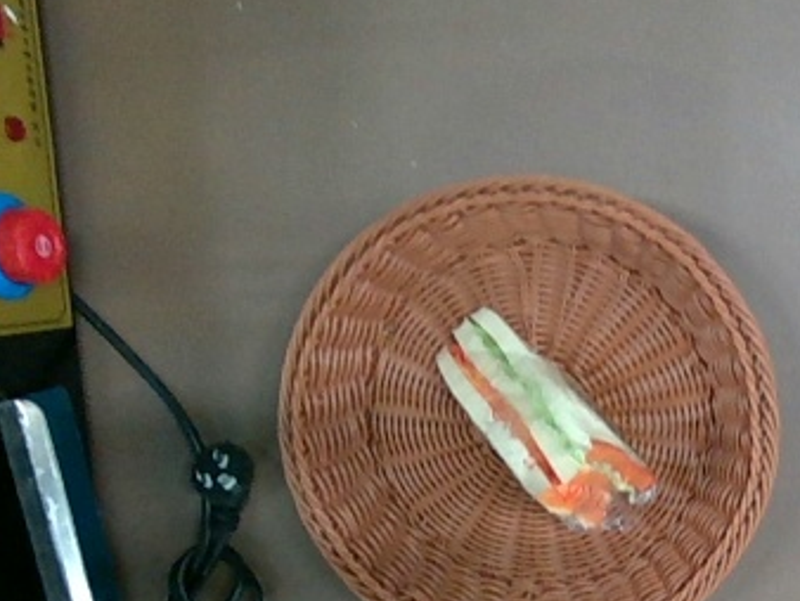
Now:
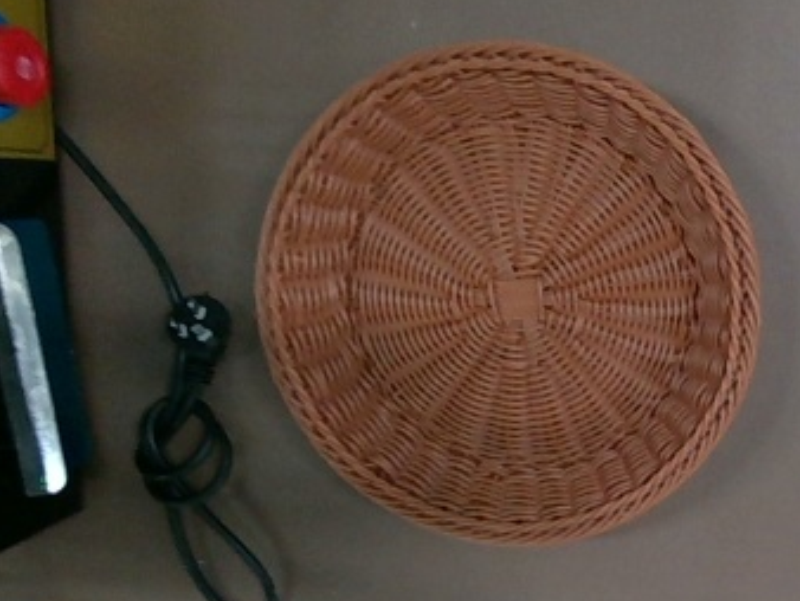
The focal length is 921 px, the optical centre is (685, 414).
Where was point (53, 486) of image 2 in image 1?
out of view
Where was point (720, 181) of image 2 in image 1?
[727, 289]
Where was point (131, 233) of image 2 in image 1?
[150, 388]
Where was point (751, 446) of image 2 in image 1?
[779, 539]
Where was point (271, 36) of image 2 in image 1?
[276, 188]
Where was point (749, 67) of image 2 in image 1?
[742, 174]
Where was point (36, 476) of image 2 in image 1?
out of view
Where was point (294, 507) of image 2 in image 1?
out of view
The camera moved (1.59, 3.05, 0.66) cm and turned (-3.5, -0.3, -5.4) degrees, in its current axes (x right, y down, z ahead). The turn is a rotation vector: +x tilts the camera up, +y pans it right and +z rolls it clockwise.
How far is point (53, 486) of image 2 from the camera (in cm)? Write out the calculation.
Same point in image 1: out of view, so can't triangulate
Estimated depth ≈ 53.8 cm
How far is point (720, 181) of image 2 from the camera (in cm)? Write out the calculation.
Same point in image 1: (727, 289)
Lens distortion: small
Without the rotation = (727, 289) rotated by (3.5, 0.3, 5.4) degrees = (747, 236)
Shift in y = 236 - 181 = 55 px
Pixels from centre = 236 - 414 = -178 px
Depth = (focal length × move down - pixels from centre × move ahead) / shift = (921 × 3.05 - (-178) × 0.66) / 55 = (2809.05 - (-117.48)) / 55 = 2926.53 / 55 = 53.2 cm
